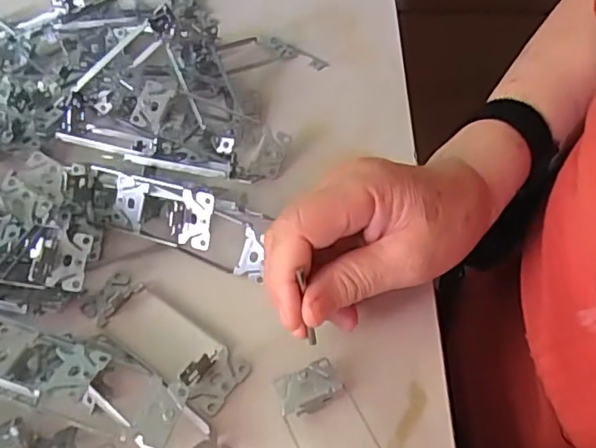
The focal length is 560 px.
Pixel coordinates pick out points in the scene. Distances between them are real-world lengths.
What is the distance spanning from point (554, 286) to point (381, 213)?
107 millimetres

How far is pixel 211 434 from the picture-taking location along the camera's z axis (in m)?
0.283

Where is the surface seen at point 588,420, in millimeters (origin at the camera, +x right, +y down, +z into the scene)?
(145, 98, 277)

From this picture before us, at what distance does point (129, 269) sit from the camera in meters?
0.343

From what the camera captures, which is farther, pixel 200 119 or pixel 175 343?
pixel 200 119

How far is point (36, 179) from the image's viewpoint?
336mm

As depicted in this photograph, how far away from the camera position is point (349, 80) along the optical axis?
44.2 centimetres

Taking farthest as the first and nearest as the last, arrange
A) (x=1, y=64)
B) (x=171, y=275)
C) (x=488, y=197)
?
(x=1, y=64) → (x=171, y=275) → (x=488, y=197)

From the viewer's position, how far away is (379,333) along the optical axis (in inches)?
12.23

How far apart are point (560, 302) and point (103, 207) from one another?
0.284 metres

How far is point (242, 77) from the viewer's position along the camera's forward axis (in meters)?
0.424

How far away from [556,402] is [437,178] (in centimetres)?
13.3

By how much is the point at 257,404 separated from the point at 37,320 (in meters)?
0.134

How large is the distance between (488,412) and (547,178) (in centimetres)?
15.4

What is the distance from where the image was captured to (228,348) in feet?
1.017

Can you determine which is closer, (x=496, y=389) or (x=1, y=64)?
(x=496, y=389)

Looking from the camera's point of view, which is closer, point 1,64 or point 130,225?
point 130,225

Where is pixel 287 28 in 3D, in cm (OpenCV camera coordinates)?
(-0.9, -16.4, 46.6)

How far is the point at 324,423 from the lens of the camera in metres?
0.290

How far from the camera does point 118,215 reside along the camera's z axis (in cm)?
34.6

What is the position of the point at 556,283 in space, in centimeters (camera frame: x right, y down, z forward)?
(13.9, 3.2, 29.9)

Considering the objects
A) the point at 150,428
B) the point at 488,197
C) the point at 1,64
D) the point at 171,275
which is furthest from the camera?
the point at 1,64

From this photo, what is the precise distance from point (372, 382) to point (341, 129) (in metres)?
0.190
